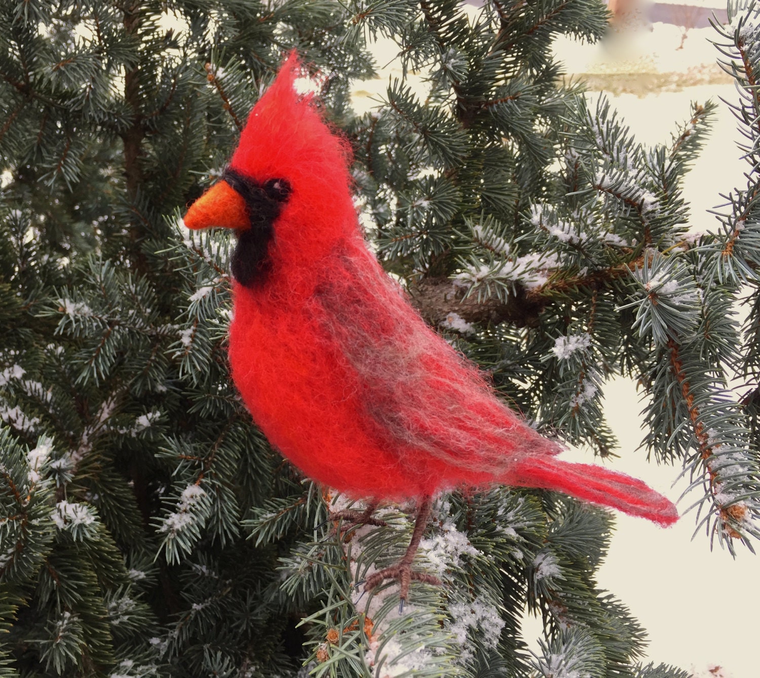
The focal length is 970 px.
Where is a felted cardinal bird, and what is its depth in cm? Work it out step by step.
Position in the image: (359, 342)
Opposite edges: (230, 164), (663, 524)
Size in pixels = √((663 - 230)² + (524 - 164)²) = 563 px
Actual size ≈ 19.0 cm
Distance = focal length × actual size / size in pixels = 970 × 19.0 / 563 = 32.7 cm
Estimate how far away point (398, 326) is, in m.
0.326
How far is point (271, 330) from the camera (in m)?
0.327
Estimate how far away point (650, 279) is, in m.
0.316
